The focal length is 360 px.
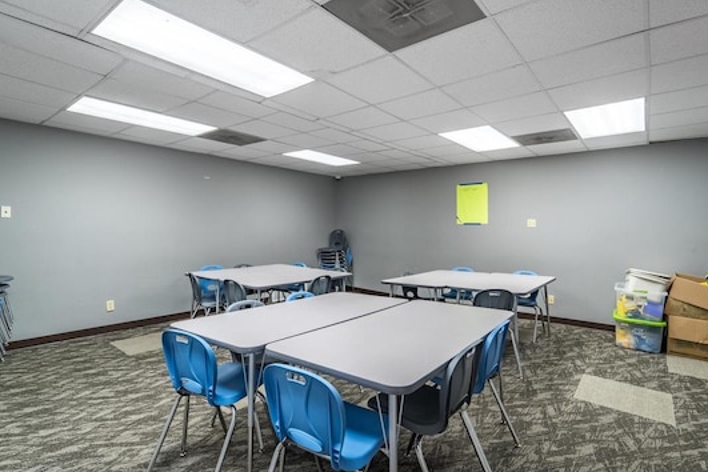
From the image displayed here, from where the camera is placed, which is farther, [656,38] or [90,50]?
[90,50]

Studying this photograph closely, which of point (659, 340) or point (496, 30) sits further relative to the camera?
point (659, 340)

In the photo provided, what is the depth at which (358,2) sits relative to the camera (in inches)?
73.3

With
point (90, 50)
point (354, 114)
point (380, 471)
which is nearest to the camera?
point (380, 471)

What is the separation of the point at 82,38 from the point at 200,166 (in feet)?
11.9

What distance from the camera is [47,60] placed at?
2.74 metres

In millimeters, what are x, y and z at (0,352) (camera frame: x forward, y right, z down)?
(4105, -3666, 1213)

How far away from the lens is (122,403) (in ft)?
9.94

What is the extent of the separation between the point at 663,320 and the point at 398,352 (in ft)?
12.7

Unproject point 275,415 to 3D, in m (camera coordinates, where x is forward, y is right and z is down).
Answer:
(1.59, -0.33, 0.77)

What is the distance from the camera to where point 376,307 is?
282 centimetres

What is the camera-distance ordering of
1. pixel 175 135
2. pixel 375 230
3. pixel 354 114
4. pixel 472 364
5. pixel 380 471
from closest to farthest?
pixel 472 364, pixel 380 471, pixel 354 114, pixel 175 135, pixel 375 230

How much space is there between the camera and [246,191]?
657 cm

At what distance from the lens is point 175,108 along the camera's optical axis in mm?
3705

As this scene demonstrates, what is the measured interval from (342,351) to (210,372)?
0.68 metres

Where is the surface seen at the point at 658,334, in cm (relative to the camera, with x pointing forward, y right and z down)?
(372, 337, 108)

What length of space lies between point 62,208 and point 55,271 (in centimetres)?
77

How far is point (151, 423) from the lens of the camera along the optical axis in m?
2.70

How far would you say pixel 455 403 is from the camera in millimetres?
1681

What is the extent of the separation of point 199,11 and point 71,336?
4537mm

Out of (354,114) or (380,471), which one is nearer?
(380,471)

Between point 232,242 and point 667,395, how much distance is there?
6037 millimetres

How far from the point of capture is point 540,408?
2.68 metres
